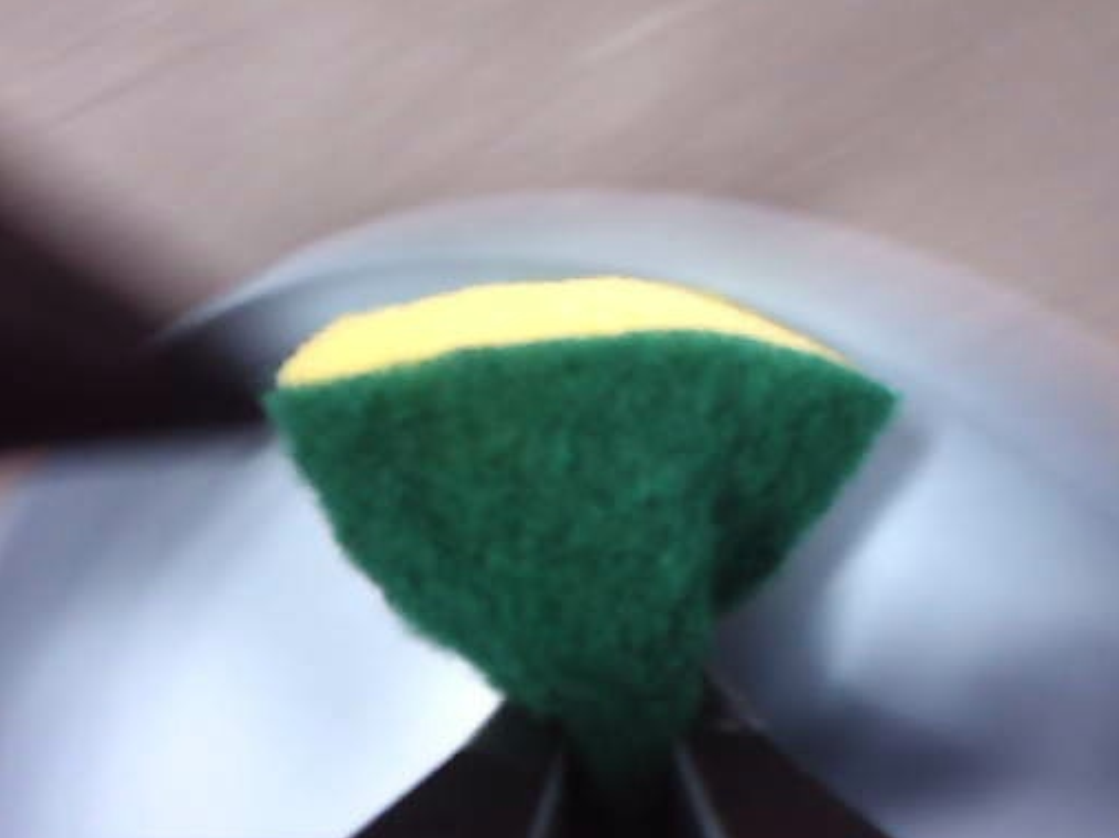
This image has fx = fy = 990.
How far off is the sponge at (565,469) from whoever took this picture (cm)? 10
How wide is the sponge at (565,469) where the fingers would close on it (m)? 0.06
